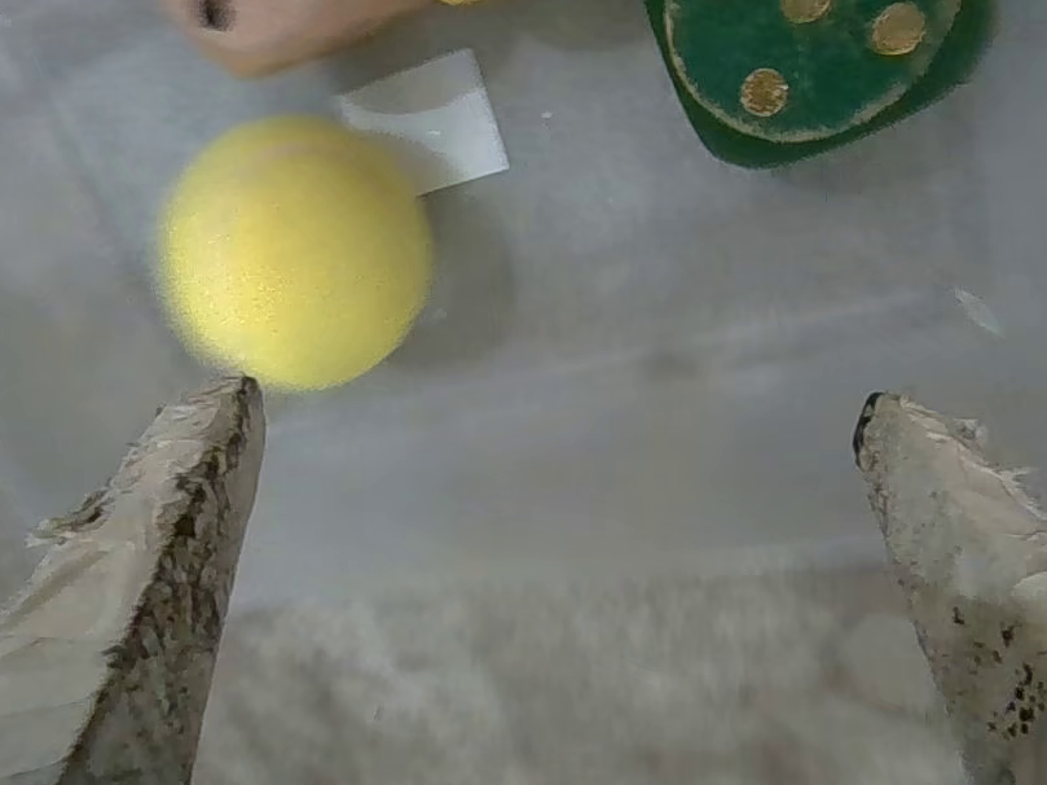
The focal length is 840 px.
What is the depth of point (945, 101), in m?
0.189
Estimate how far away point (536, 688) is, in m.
0.329
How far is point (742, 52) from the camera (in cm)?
15.0
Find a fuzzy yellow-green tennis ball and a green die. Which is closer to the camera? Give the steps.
Fuzzy yellow-green tennis ball: at (295, 232), depth ≈ 19.5 cm
Green die: at (801, 68), depth ≈ 14.9 cm
Comparison: 14.9 < 19.5
Answer: green die
